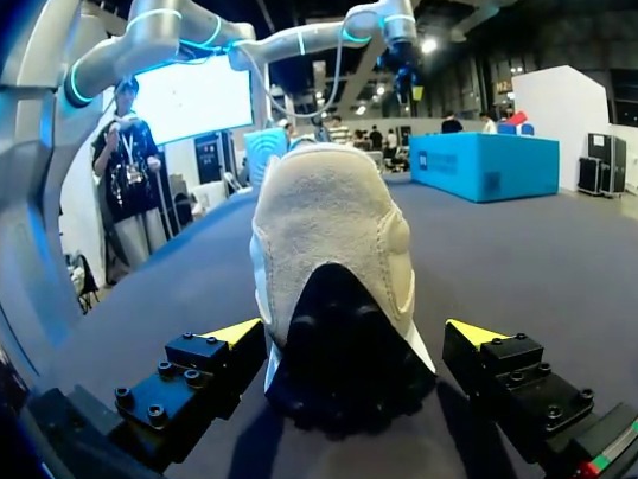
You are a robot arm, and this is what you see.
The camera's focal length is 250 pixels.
Q: Work out how far the surface at (482, 356) is from the camera's viewpoint.
(A) 2.6 in
(B) 1.6 in
(C) 4.2 in
(D) 1.0 in
A: (A)
Q: If you measured straight from the surface at (146, 236) to the surface at (170, 106) with a ruler, what would you get?
(A) 70.6 in
(B) 40.2 in
A: (B)
Q: How far into the scene is the surface at (255, 221), counting from the camera?
(A) 3.6 in
(B) 1.7 in
(C) 1.1 in
(D) 2.4 in
A: (A)
Q: Is the surface at (160, 324) further away from the camera than the surface at (517, 165)?
(A) No
(B) Yes
A: (A)
Q: How much distance separates the camera from the surface at (146, 236)?
(A) 58.2 in
(B) 26.4 in
(C) 39.2 in
A: (A)
Q: Tell me the distance between the camera and the surface at (170, 106).
(A) 60.3 in
(B) 31.9 in
A: (A)
Q: What's the camera's distance to the surface at (492, 221)?
(A) 6.2 in
(B) 12.5 in
A: (B)
